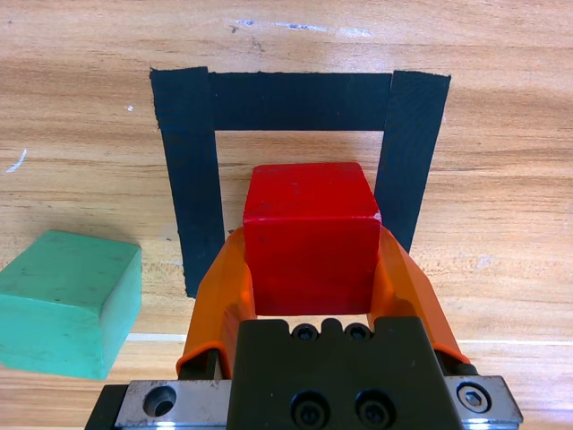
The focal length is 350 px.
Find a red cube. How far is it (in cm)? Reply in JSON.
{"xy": [313, 219], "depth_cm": 9.9}
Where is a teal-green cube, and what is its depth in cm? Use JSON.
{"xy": [70, 291], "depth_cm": 12.5}
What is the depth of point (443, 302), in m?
0.17
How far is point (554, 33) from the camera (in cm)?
11.2
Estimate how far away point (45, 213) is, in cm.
14.9
